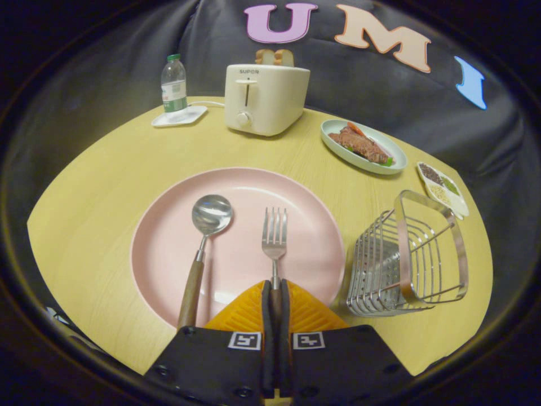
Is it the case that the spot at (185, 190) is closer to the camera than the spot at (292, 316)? No.
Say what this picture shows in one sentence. A gripper reaches over a light wooden table set with a pink plate, a spoon, a fork, a white toaster, a metal wire basket and some food.
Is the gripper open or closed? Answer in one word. Closed
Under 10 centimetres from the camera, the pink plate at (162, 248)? No.
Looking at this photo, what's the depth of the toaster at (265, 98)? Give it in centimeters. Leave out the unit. 26.5
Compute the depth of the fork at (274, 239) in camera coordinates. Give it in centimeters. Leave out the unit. 18.3
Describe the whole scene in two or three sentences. A wrist camera looks over a light wooden table, with a spoon and a fork at a large pink plate in front of the gripper. Behind the plate are a bottle with a green cap, a white toaster holding bread and a dish of what looks like meat, while a metal wire basket and a small divided dish sit to the right. Large colored letters hang on a dark backdrop behind the table.
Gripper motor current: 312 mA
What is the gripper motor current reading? 312 mA
